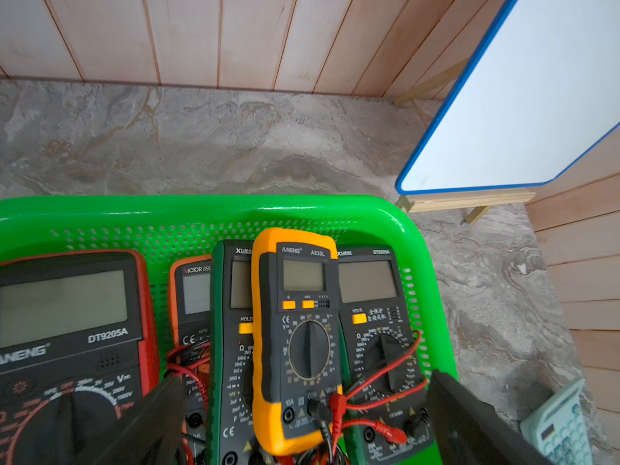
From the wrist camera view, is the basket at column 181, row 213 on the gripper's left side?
yes
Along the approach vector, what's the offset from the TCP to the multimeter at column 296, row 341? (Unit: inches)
2.6 inches
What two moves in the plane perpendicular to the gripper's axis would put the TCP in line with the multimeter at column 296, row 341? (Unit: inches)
left: 0.3 inches / down: 2.0 inches
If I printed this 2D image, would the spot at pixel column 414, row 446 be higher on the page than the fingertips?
no
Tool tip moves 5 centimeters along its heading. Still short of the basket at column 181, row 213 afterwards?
yes
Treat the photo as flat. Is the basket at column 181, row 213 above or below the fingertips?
above
